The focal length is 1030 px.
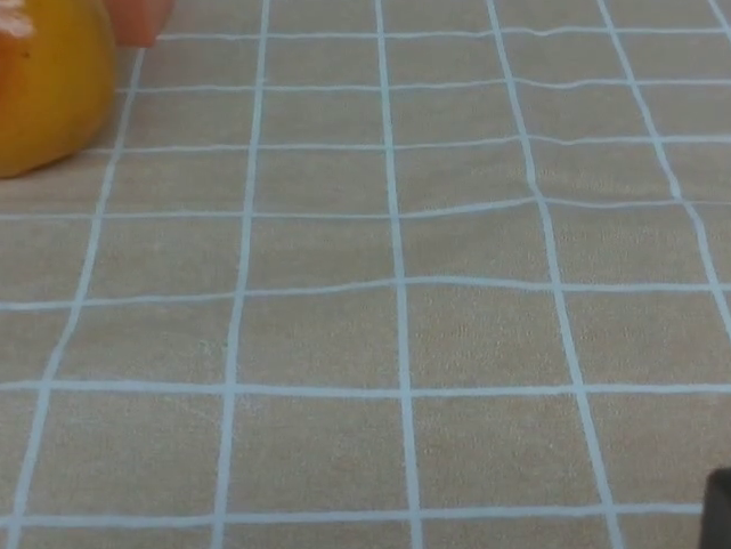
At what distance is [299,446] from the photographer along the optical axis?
0.270 metres

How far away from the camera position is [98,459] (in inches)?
10.46

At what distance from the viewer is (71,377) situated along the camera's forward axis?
28.5 cm

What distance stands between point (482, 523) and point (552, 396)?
4.7 cm

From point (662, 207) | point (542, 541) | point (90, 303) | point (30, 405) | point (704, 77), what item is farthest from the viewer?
point (704, 77)

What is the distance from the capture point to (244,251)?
1.073ft

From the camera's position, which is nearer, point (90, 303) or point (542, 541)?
point (542, 541)

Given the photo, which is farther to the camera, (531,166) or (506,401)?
(531,166)

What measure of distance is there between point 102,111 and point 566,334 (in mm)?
171

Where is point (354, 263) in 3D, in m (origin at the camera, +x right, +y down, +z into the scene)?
(-0.004, -0.004, 0.323)

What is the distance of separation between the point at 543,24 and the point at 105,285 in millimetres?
224

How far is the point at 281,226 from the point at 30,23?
9.8cm

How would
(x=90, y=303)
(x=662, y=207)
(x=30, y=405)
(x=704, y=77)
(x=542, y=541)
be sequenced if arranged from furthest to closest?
(x=704, y=77)
(x=662, y=207)
(x=90, y=303)
(x=30, y=405)
(x=542, y=541)

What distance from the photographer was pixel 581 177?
358mm

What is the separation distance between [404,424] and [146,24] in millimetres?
221

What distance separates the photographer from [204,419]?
0.905ft

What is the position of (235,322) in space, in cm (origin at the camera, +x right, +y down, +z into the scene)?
(-3.8, 1.4, 30.3)

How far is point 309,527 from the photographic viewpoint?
0.252 metres

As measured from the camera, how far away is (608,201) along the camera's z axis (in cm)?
34.8

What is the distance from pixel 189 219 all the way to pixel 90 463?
0.100 meters

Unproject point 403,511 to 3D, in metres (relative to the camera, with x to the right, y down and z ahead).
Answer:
(0.009, 0.059, 0.256)

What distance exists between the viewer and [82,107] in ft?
1.115
